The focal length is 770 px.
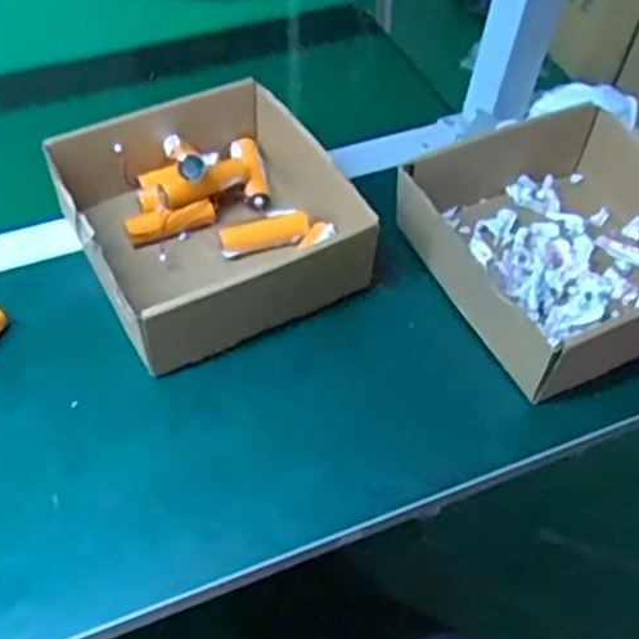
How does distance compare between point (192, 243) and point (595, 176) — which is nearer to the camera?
point (192, 243)

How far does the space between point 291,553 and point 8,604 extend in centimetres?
17.0

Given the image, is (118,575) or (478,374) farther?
(478,374)

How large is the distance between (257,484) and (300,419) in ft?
0.182

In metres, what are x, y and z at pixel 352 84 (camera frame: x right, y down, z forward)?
(0.039, -0.279, 0.928)

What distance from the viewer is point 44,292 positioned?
58.5 cm

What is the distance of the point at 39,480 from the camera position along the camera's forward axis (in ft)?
1.600

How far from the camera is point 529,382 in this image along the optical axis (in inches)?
20.53

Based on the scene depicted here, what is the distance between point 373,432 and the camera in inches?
20.81

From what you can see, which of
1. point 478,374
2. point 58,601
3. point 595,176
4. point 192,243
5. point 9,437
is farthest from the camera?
point 595,176

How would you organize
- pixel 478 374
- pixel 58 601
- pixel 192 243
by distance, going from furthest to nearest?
1. pixel 192 243
2. pixel 478 374
3. pixel 58 601

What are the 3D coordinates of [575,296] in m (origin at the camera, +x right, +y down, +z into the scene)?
(0.192, -0.017, 0.585)

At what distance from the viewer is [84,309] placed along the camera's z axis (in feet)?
1.877

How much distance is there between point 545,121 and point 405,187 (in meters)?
0.152

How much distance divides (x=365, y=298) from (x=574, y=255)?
17.5 centimetres

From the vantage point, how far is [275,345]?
550 mm

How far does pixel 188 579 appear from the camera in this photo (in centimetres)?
45.8

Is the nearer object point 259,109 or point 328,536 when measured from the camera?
point 328,536

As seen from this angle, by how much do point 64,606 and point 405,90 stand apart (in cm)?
66.4

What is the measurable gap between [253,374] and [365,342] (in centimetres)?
9.0

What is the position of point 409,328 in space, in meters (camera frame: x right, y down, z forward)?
(0.067, 0.007, 0.579)

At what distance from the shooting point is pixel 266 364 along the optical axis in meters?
0.540

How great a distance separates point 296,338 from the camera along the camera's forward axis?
556 millimetres
